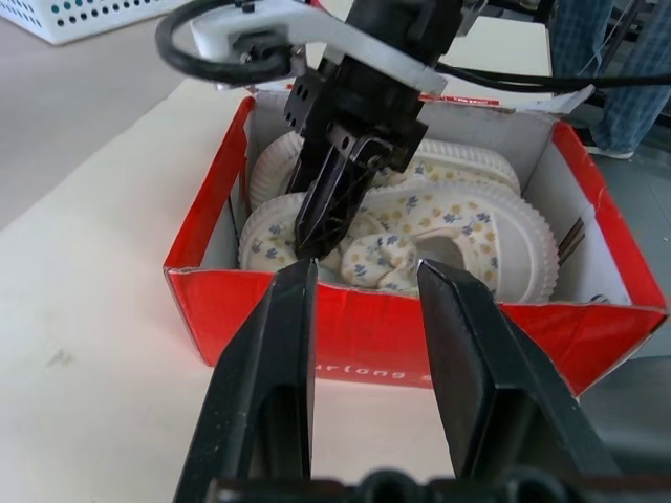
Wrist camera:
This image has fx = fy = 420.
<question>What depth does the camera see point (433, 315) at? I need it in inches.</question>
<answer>From the look of it, point (433, 315) is 3.4 inches from the camera.</answer>
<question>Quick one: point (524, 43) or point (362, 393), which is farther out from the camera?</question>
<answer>Of point (362, 393) and point (524, 43), the one farther from the camera is point (524, 43).</answer>
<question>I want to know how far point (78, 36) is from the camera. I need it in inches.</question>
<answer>From the lens, point (78, 36) is about 17.5 inches away.</answer>
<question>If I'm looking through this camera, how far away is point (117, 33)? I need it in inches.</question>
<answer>From the viewpoint of this photo, point (117, 33) is 18.4 inches away.</answer>
